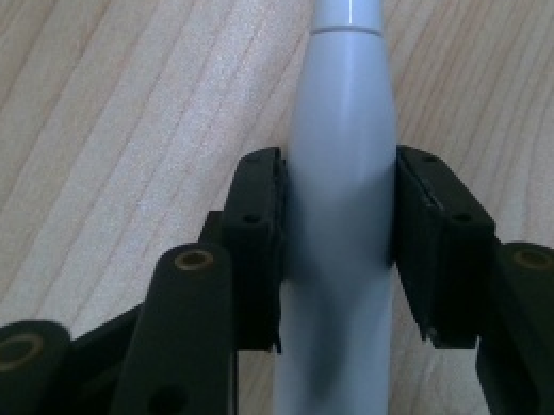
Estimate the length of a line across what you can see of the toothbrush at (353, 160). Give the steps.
True size ≈ 2.1 cm
Endpoints: (286, 158), (394, 162)
Size in the image = √((394 − 286)² + (162 − 158)²) = 108 px
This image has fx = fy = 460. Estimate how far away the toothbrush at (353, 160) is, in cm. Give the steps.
Distance from the camera = focal length × true size / size in the image = 460 × 2.1 / 108 = 8.9 cm
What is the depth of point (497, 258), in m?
0.07
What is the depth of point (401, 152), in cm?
10.1
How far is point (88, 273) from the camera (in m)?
0.11
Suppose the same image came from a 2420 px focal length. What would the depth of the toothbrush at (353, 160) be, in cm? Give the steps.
Distance from the camera = focal length × true size / size in the image = 2420 × 2.1 / 108 = 47.1 cm
